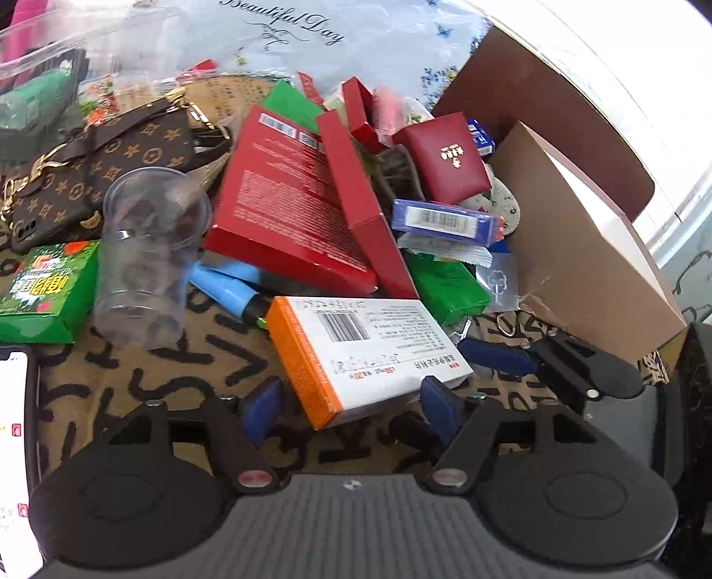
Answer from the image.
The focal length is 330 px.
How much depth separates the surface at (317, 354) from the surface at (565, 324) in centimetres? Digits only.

17.3

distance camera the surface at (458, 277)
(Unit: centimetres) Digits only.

27.2

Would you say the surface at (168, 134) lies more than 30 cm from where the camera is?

no

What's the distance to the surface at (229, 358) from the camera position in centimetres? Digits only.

16.7

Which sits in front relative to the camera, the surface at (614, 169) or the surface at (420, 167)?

surface at (420, 167)

